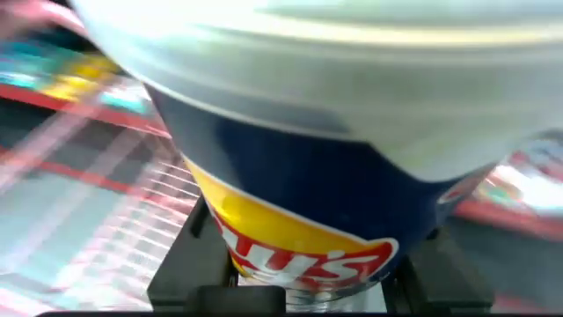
farther from viewpoint the point at (9, 66) vs the point at (481, 242):
point at (481, 242)
farther from viewpoint the point at (61, 38) vs the point at (18, 134):
point at (18, 134)
the point at (18, 134) / the point at (549, 252) distance (cm):
224.3
straight-line distance the point at (9, 66) to the point at (510, 244) (cm):
185.9
measured depth of the point at (534, 270) (cm):
102.6
the point at (549, 252) depth (from camera) (cm):
108.0
